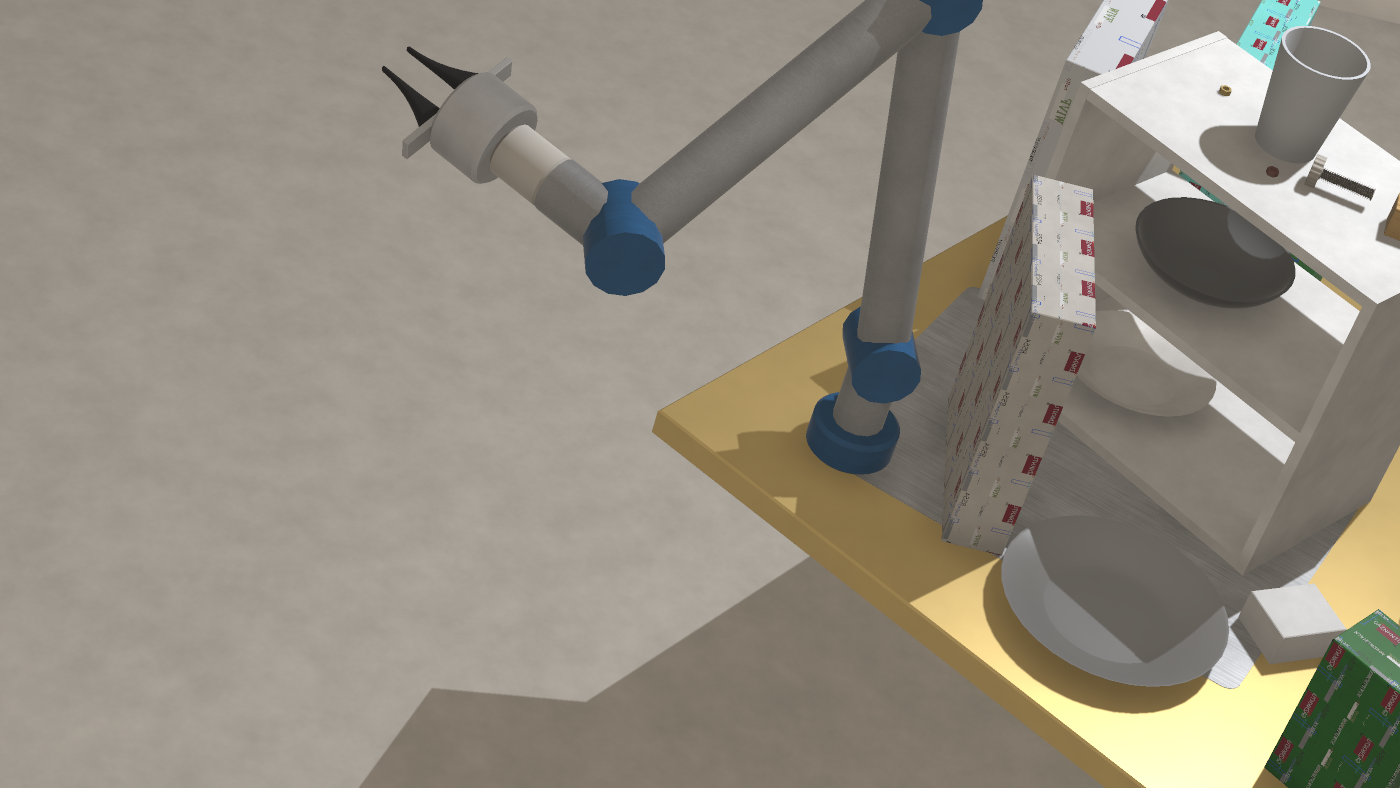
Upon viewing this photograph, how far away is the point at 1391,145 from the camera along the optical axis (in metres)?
4.699

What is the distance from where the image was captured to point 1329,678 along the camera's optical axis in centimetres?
219.2

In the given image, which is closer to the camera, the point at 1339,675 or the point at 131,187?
the point at 1339,675

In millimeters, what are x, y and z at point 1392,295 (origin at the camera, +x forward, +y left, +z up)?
(2270, -578, 82)

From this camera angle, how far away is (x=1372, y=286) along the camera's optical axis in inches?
89.53

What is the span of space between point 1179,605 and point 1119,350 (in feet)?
1.124

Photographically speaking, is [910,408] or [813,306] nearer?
[910,408]

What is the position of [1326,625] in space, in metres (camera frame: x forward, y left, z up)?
(2.376, -0.547, -0.202)

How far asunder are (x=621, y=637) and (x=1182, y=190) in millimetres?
1071

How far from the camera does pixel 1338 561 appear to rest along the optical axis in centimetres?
250.4

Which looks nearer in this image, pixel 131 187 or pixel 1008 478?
pixel 1008 478

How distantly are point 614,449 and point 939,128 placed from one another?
1482mm

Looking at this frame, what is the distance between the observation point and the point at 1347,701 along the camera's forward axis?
2186 mm

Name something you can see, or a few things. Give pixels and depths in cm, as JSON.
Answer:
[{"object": "plate", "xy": [1115, 601], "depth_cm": 238.4}, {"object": "bolt", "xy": [1335, 179], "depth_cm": 235.9}]

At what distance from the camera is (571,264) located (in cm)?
392.2

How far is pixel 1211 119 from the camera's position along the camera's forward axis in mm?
2418

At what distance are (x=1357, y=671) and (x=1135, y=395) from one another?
49.5 centimetres

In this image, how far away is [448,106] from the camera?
2.092 m
